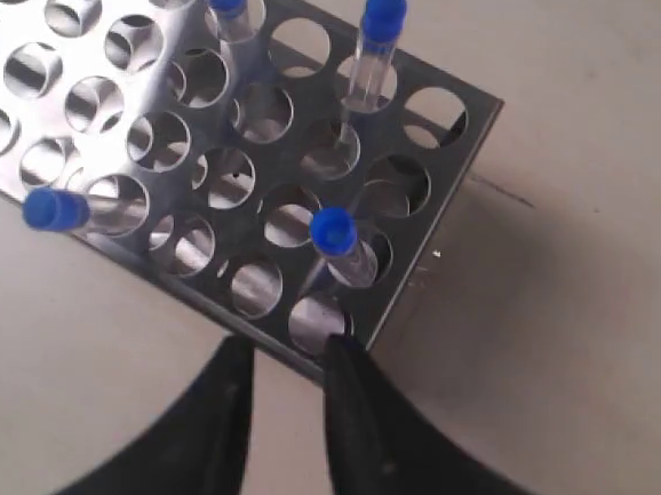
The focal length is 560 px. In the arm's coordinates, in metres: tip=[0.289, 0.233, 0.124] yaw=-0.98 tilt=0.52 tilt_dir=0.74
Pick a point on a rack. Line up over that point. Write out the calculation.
Rack: at (440, 199)
Going straight down, the gripper lands at: (303, 356)
Offset right in the picture ≈ 0.043 m
Offset up in the picture ≈ 0.050 m
Picture right, in the arm's axes = (cos(yaw), sin(yaw)) = (cos(-0.98), sin(-0.98)) = (0.557, -0.830)
Picture up, in the arm's axes = (-sin(yaw), cos(yaw)) = (0.830, 0.557)
Move = offset right × picture right + offset up × picture up = 0.043 × (0.557, -0.830) + 0.050 × (0.830, 0.557) = (0.065, -0.008) m
New position = tip + move = (0.289, 0.233) + (0.065, -0.008) = (0.354, 0.225) m
Length of the move = √(0.065² + (-0.008)²) = 0.065 m
Lined up before moving (within 0.02 m)? 0.065 ≥ 0.02, so no
